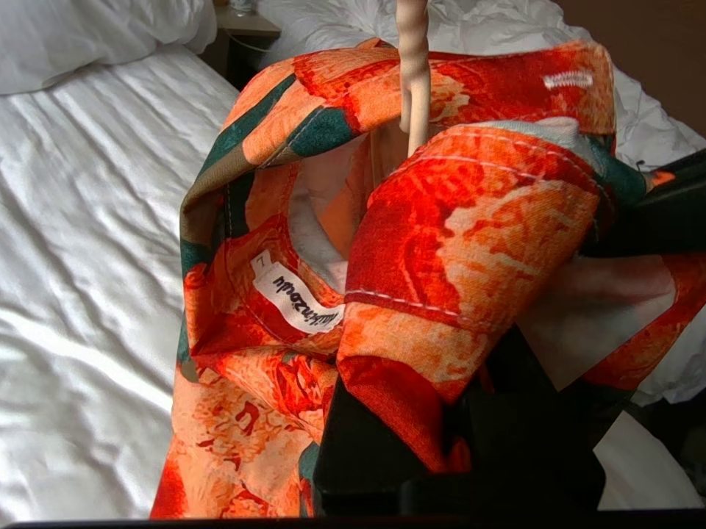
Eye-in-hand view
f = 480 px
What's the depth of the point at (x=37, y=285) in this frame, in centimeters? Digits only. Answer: 49.0
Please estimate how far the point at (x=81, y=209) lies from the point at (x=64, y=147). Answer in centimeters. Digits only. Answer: 14.3
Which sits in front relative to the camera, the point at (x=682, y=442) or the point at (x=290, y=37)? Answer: point at (x=682, y=442)
